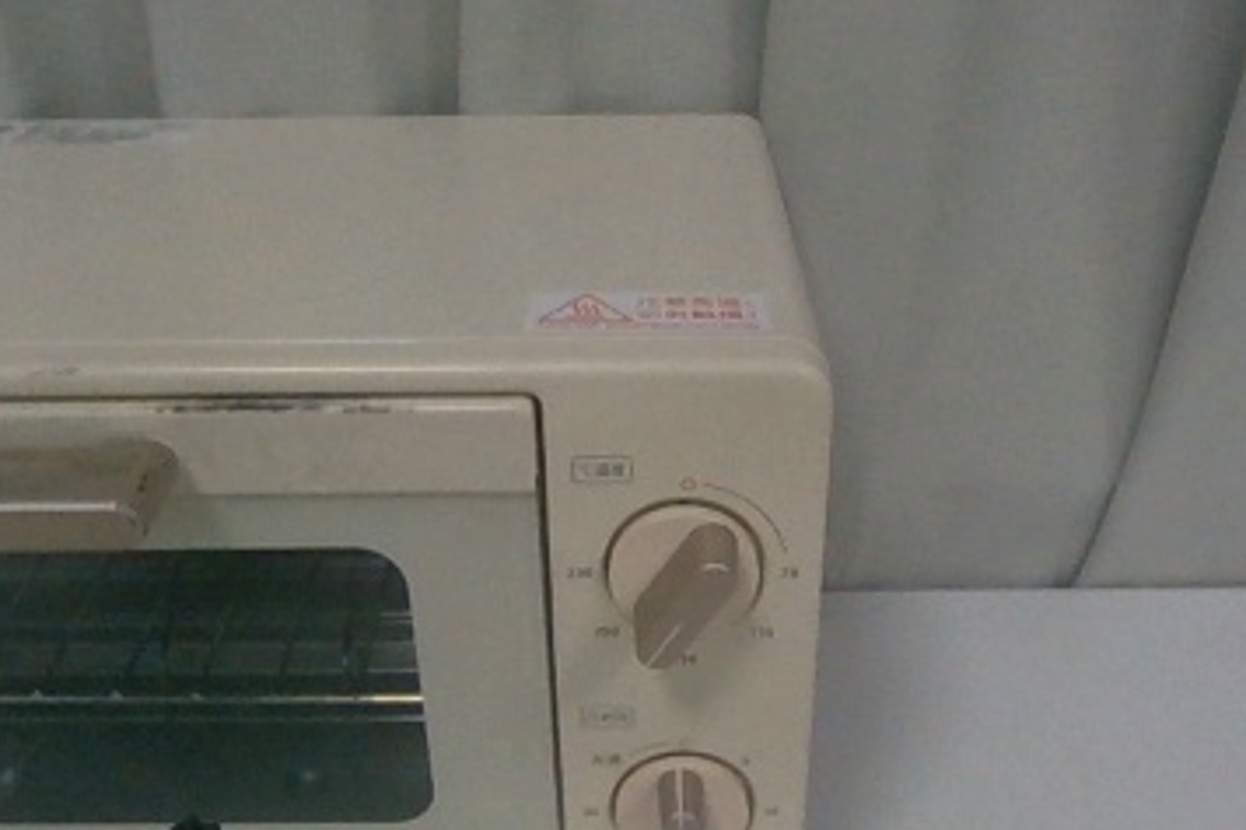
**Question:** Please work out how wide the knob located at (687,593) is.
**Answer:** approx. 1.3 in

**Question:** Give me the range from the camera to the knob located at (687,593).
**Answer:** approx. 12.1 in

